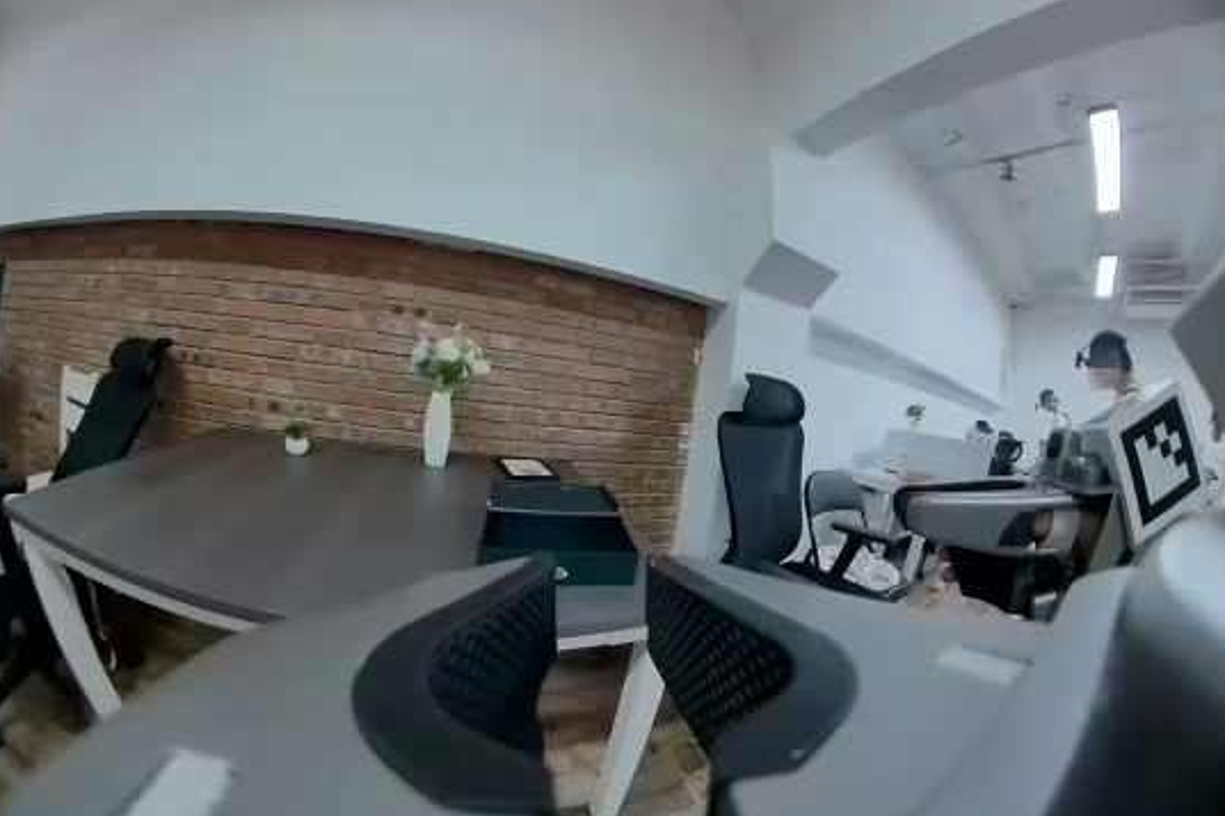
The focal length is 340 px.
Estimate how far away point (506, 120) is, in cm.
90.9
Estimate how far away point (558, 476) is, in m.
0.981
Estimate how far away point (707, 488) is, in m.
1.259
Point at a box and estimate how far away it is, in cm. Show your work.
Location: (567, 522)
Opposite edges: (483, 533), (627, 533)
Apparent size = 627 - 483 = 144 px
True size ≈ 25.6 cm
Depth = focal length × true size / apparent size = 340 × 25.6 / 144 = 60.4 cm
